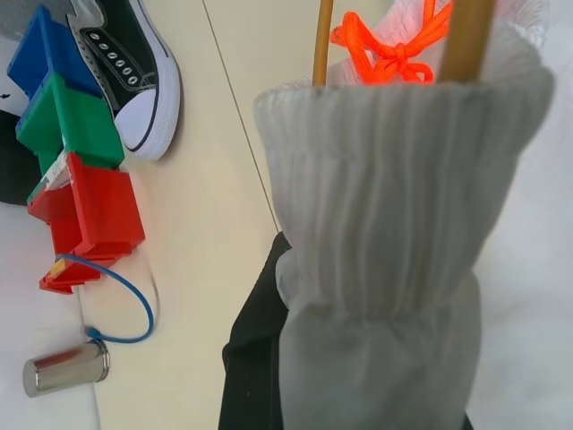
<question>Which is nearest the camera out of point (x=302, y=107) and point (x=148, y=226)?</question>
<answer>point (x=302, y=107)</answer>
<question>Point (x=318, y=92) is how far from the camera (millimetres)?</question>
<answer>70 mm</answer>
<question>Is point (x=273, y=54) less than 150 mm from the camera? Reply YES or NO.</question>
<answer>NO</answer>
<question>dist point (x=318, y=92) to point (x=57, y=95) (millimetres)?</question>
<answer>453 mm</answer>
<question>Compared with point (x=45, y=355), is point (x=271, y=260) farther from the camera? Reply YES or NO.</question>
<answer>NO</answer>
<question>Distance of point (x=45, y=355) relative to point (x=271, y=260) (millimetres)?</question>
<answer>495 mm</answer>
